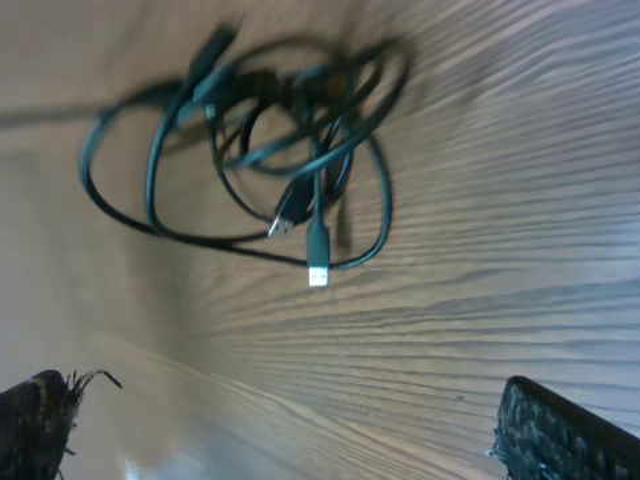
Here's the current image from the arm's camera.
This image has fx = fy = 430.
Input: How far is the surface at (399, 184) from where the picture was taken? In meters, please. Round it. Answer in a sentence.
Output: The surface at (399, 184) sits 0.24 m from the camera.
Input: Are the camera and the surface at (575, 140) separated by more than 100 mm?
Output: yes
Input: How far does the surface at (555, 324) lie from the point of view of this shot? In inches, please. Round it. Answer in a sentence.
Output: From where the picture was taken, the surface at (555, 324) is about 8 in away.
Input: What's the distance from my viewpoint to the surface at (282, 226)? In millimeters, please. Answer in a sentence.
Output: Along the camera's viewing axis, the surface at (282, 226) is 277 mm out.
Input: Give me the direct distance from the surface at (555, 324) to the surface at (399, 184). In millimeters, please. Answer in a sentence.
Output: Going straight from the surface at (555, 324) to the surface at (399, 184) covers 102 mm.
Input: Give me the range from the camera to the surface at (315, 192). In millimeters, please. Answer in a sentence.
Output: Measured from the camera, the surface at (315, 192) is 265 mm away.
